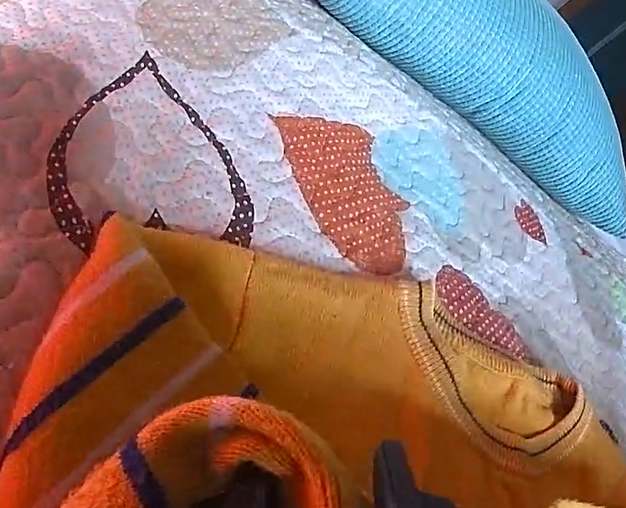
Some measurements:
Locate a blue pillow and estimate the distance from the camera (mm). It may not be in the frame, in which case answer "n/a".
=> (462, 35), 390 mm
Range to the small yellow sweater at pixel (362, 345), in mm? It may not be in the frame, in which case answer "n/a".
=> 232
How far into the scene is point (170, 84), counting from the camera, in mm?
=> 267
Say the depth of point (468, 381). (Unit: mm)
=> 258
